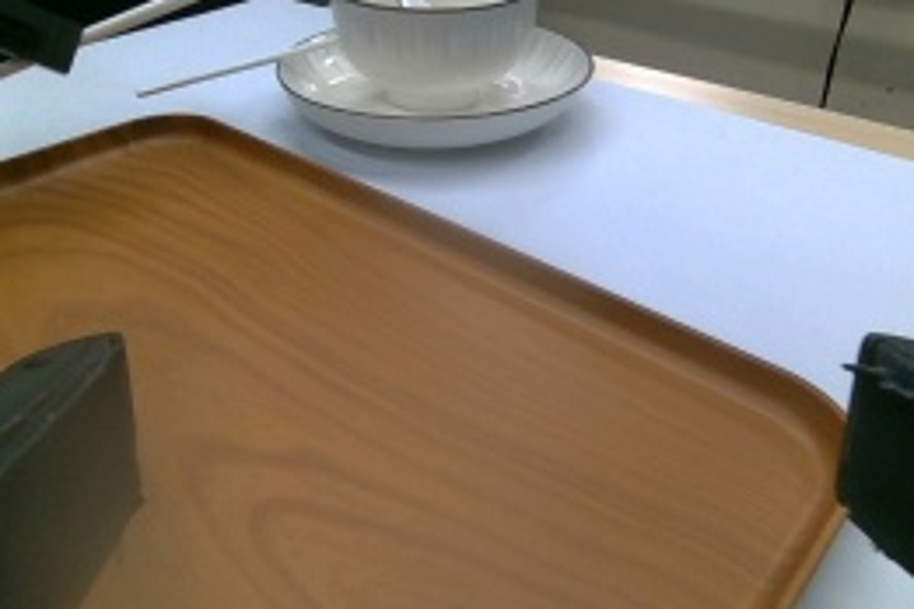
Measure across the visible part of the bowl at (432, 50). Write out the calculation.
Actual size ~ 9.9 cm
Edges: (337, 36), (527, 36)
Size in the image = 527 - 337 = 190 px
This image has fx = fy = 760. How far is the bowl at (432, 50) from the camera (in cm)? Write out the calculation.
Distance from the camera = focal length * actual size / size in the image = 760 * 9.9 / 190 = 39.6 cm
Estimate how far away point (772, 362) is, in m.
0.25
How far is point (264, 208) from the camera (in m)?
0.35
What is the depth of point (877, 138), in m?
0.47
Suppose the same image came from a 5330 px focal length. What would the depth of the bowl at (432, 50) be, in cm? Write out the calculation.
Distance from the camera = focal length * actual size / size in the image = 5330 * 9.9 / 190 = 277.7 cm
